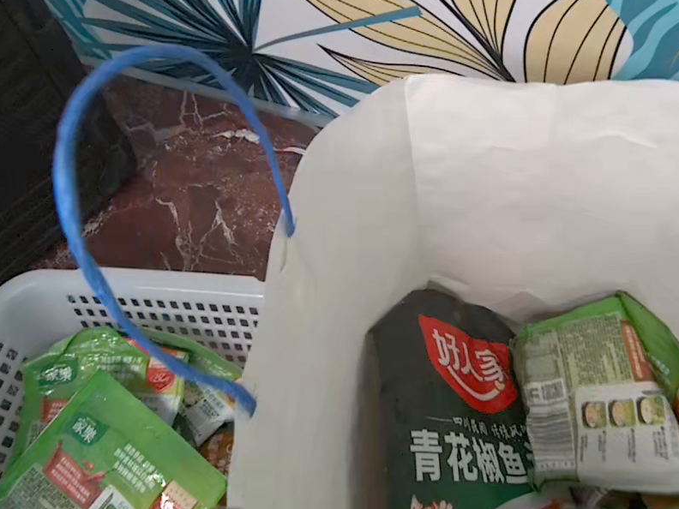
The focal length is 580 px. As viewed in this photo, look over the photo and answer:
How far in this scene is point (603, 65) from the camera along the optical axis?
478 mm

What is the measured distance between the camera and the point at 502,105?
28.0cm

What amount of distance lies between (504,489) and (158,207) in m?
0.436

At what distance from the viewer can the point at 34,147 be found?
534 millimetres

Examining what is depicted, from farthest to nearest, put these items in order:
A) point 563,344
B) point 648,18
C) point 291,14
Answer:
1. point 291,14
2. point 648,18
3. point 563,344

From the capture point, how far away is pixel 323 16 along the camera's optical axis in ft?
1.883

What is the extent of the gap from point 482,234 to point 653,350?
0.447 feet

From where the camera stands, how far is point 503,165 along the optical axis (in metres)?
0.321

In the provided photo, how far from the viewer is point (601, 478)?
1.163 ft

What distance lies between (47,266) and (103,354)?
183 mm

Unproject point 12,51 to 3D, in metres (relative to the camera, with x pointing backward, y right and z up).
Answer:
(-0.477, -0.257, 0.152)

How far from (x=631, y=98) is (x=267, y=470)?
223mm

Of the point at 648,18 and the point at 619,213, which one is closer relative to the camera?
the point at 619,213

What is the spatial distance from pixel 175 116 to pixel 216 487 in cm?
42.4

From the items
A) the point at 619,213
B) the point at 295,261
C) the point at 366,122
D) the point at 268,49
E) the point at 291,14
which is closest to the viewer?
the point at 295,261

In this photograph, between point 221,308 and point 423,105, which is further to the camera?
point 221,308

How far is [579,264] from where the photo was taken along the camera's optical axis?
39.9cm

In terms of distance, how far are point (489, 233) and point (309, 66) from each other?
1.108 feet

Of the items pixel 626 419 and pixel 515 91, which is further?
pixel 626 419

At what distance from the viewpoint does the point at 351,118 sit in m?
0.276

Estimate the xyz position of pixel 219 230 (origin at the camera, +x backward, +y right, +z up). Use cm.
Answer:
(-60.0, -11.7, 2.5)

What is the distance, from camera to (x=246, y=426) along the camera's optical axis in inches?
8.51

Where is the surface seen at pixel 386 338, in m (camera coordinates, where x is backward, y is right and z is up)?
(-0.387, 0.033, -0.051)
